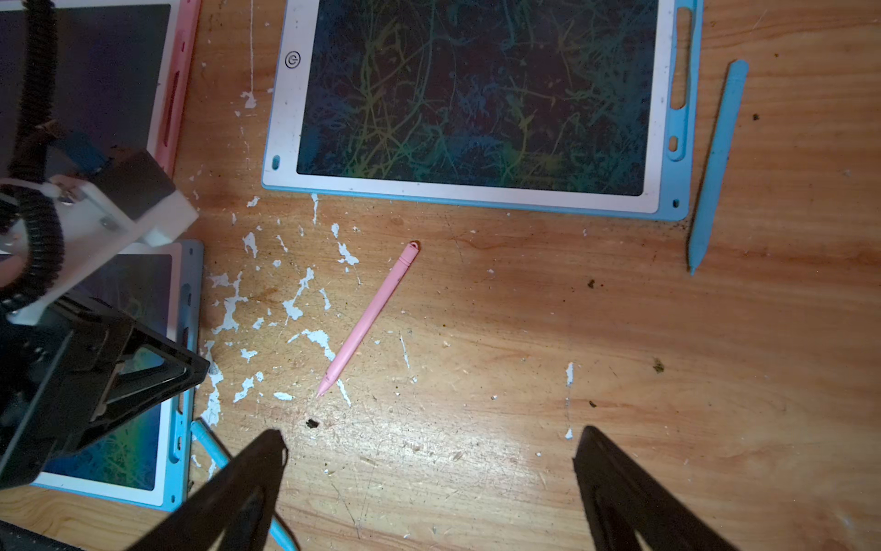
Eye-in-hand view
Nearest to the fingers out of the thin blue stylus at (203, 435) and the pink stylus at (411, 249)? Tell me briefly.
The closer one is the pink stylus.

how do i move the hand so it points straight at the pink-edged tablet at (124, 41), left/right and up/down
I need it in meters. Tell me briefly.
Jog 0.275 m left and 0.135 m up.

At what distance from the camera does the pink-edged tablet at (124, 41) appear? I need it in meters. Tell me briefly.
0.272 m from the camera.

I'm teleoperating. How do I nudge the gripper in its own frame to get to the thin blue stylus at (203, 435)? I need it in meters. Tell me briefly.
You'd move 0.171 m left, 0.117 m down and 0.090 m forward.

